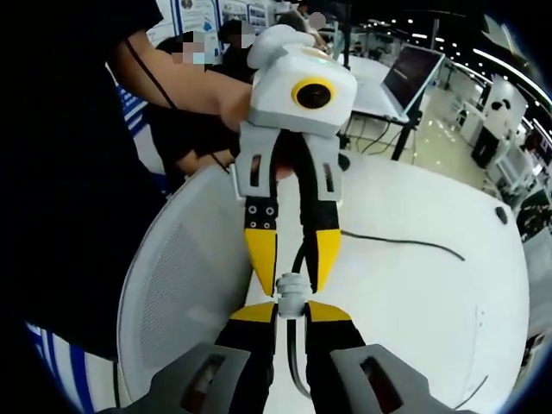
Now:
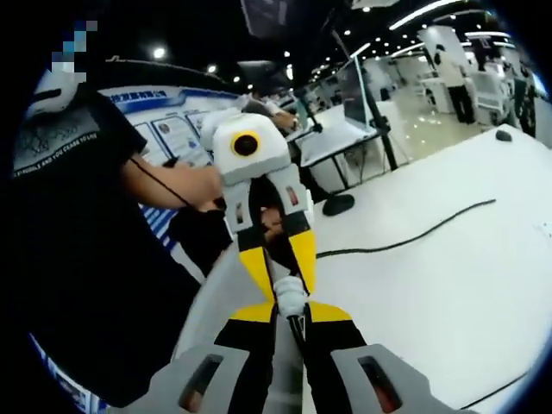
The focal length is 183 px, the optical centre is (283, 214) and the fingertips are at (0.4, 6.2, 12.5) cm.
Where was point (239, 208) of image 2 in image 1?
[256, 161]
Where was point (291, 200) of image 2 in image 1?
[326, 183]
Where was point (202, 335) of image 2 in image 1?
[155, 266]
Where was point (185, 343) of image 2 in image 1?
[138, 276]
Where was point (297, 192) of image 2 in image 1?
[333, 175]
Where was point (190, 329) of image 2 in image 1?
[144, 260]
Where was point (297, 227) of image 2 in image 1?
[326, 220]
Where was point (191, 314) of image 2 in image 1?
[148, 240]
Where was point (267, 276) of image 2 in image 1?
[273, 267]
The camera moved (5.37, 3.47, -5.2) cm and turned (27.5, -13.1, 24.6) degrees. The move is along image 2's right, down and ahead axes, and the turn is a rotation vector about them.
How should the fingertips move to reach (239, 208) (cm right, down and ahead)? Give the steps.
In image 1: (256, 161)
Lens distortion: small
Corrected for the turn = (256, 161) rotated by (-27.5, 13.1, -24.6) degrees = (297, 255)
Shift in x = 297 - 239 = 58 px
Pixels from centre = 297 - 283 = 14 px
Depth = (focal length × move right - pixels from centre × move ahead) / shift = (183 × 5.37 - 14 × (-5.2)) / 58 = (982.71 - (-72.8)) / 58 = 1055.51 / 58 = 18.2 cm
Right of the camera ≈ -4.6 cm
Down from the camera ≈ -0.6 cm
Offset = (right, down, depth) - fingertips = (-4.6, -0.6, 18.2) - (0.4, 6.2, 12.5) = (-5.0, -6.8, 5.7) cm
If I closed now, would that point be between the fingertips? no
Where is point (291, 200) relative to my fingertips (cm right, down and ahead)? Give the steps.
In image 1: (326, 183)
Lens distortion: small
Corrected for the turn = (326, 183) rotated by (-27.5, 13.1, -24.6) degrees = (374, 245)
Shift in x = 374 - 291 = 83 px
Pixels from centre = 374 - 283 = 91 px
Depth = (focal length × move right - pixels from centre × move ahead) / shift = (183 × 5.37 - 91 × (-5.2)) / 83 = (982.71 - (-473.2)) / 83 = 1455.91 / 83 = 17.5 cm
Right of the camera = (x - centre x) × depth / focal length = (291 - 283) × 17.5 / 183 = 0.8 cm
Down from the camera = (y - centre y) × depth / focal length = (200 - 214) × 17.5 / 183 = -1.3 cm
Offset = (right, down, depth) - fingertips = (0.8, -1.3, 17.5) - (0.4, 6.2, 12.5) = (0.4, -7.5, 5.0) cm
If I closed now, would that point be between the fingertips? no
